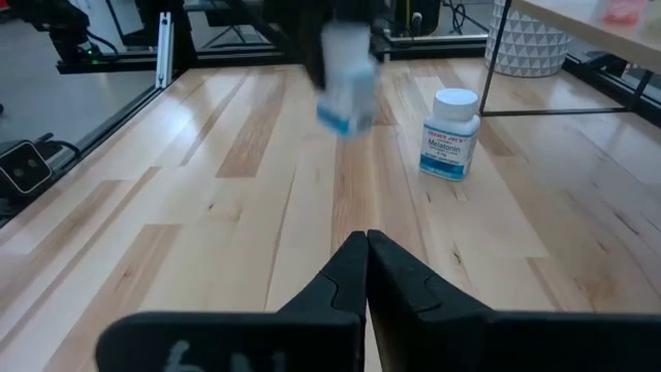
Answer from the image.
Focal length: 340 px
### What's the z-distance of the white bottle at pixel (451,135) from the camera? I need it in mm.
320

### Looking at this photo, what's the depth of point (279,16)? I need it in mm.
217

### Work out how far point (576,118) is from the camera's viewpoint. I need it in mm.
452

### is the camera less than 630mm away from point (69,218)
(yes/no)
Yes

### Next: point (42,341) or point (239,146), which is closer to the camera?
point (42,341)

